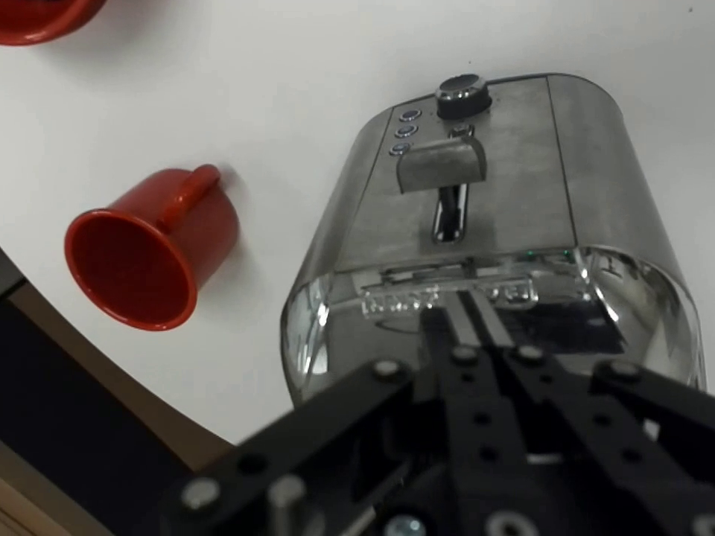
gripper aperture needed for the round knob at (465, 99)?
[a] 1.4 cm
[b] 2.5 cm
b
